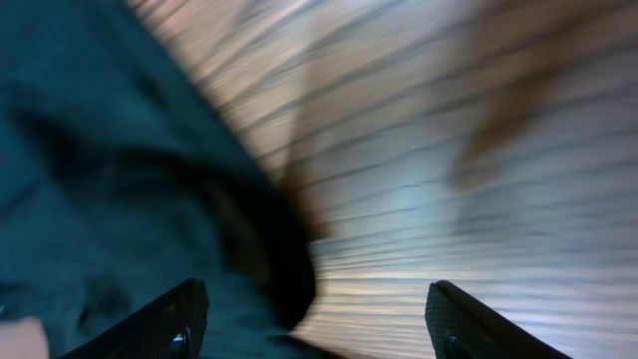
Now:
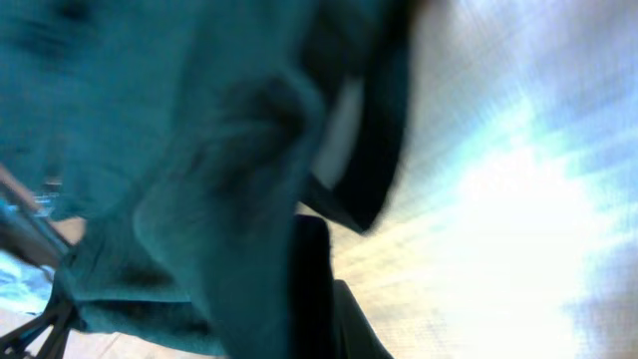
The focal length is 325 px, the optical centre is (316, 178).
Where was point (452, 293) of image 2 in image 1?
out of view
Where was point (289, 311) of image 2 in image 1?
on the gripper
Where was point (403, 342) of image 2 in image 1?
out of view
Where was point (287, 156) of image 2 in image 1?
out of view
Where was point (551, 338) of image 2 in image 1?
out of view
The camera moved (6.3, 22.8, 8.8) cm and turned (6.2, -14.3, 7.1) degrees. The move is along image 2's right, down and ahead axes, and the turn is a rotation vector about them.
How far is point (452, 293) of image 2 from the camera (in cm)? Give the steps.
Same point in image 1: out of view, so can't triangulate
Depth ≈ 18.6 cm
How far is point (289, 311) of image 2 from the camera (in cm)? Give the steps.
Same point in image 1: it moves with the camera, so can't triangulate
Depth ≈ 7.0 cm
